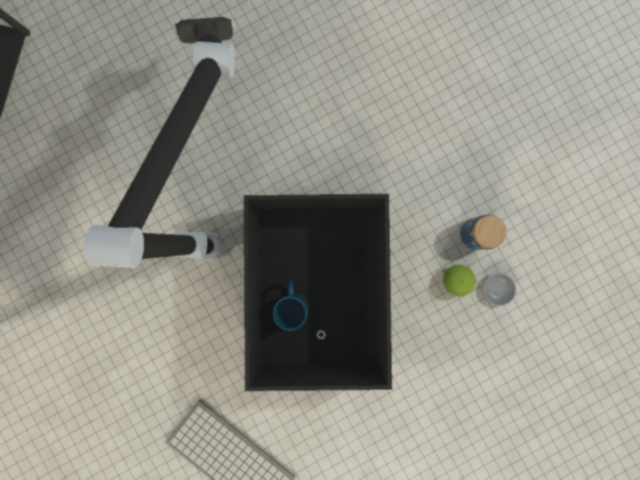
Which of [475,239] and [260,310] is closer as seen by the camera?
[475,239]

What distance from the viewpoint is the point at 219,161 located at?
1270mm

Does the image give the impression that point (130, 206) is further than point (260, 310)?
No

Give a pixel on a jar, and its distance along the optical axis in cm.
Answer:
(483,232), 114.7 cm

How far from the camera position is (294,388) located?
1.033 meters

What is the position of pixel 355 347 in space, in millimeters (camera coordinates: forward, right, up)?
(1250, 87, -264)

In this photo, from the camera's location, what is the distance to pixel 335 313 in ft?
4.110

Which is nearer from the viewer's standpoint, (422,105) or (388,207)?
(388,207)

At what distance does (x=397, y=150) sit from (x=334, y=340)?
49.6 centimetres

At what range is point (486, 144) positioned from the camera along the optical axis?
1.266m

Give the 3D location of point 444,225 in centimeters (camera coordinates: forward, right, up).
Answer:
(126.0, 30.9, 3.6)

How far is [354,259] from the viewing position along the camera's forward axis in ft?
4.123

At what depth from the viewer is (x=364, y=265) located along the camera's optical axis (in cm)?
125.6

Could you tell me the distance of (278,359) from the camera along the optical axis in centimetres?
125.0

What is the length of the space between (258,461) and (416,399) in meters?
0.412

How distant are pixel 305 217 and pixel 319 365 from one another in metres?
0.362

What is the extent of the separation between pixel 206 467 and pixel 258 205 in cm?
64.6

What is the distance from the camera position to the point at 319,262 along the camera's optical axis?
125.7cm

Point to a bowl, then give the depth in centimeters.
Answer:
[499, 289], 125.0 centimeters
